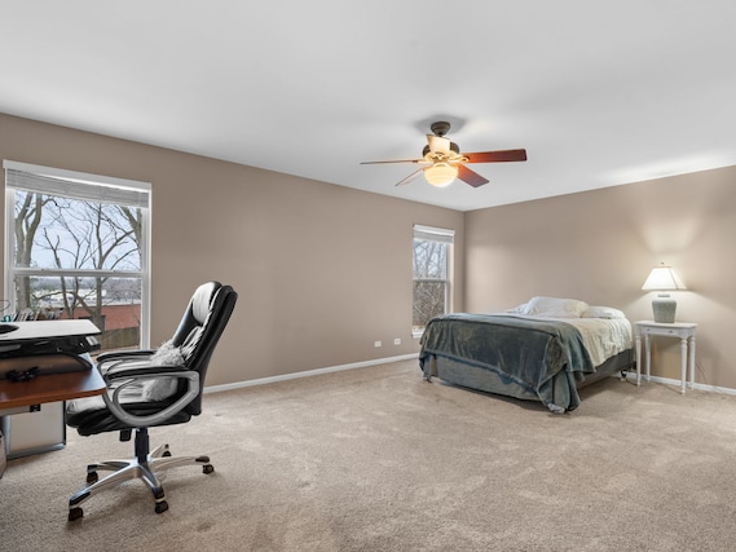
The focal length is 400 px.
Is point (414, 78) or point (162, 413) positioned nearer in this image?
point (162, 413)

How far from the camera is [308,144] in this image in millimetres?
3667

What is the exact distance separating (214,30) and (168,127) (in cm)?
151

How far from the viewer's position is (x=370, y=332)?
5.42 m

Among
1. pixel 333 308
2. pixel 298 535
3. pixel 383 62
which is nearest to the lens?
pixel 298 535

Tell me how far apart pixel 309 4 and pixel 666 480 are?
3.15 m

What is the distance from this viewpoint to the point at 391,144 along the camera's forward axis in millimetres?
3601

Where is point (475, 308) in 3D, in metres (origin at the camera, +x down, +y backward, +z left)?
(0.52, -6.49, -1.74)

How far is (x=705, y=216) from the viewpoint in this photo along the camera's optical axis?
14.0 feet

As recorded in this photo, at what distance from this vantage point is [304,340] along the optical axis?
4.75m

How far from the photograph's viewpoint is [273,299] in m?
4.50

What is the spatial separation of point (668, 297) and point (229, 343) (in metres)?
4.78

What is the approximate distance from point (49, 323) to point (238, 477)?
1.31 m

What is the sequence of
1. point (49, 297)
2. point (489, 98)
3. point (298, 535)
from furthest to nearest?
point (49, 297) → point (489, 98) → point (298, 535)

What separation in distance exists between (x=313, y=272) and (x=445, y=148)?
2.41 metres

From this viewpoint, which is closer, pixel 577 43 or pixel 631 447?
pixel 577 43

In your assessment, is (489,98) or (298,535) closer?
(298,535)

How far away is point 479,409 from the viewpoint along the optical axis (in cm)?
357

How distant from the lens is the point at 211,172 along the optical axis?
409 cm

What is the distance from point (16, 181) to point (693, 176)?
20.8 feet

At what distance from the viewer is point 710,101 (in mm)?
2712

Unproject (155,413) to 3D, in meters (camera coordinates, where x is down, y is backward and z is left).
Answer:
(0.67, -1.97, 1.03)

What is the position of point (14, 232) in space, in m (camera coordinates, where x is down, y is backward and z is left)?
(-0.34, -3.15, 2.72)
